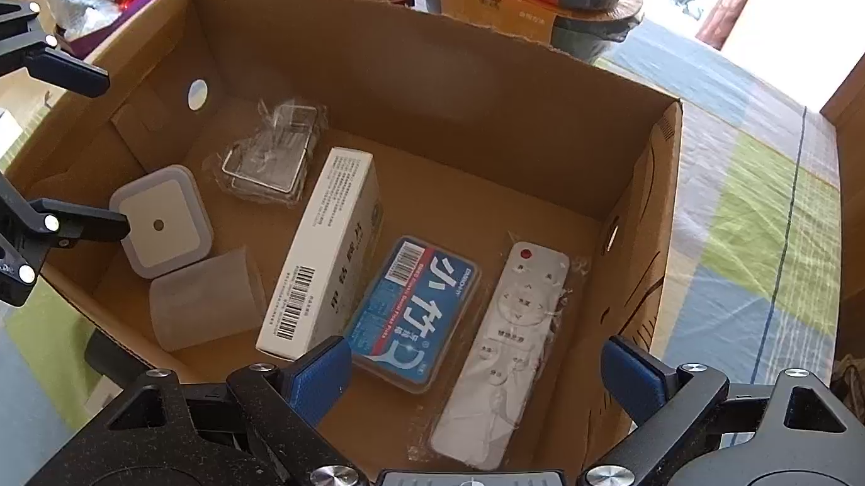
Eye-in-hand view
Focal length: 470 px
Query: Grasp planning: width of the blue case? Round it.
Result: I'd estimate 2 inches.
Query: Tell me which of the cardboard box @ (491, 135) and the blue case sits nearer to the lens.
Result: The blue case is closer.
